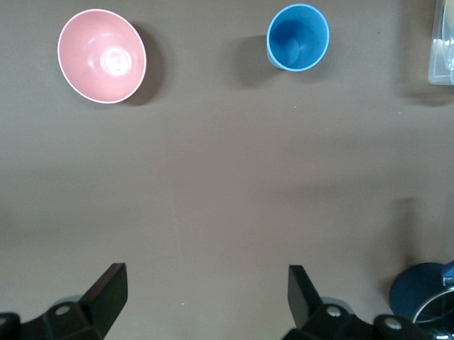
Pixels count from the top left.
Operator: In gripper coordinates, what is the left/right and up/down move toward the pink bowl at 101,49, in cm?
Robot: 19.6 centimeters left / 22.6 centimeters up
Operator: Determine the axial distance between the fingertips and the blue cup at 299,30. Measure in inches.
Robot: About 11.6 inches
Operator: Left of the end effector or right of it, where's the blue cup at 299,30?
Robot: Right
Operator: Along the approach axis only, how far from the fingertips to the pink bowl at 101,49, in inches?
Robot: About 12.5 inches
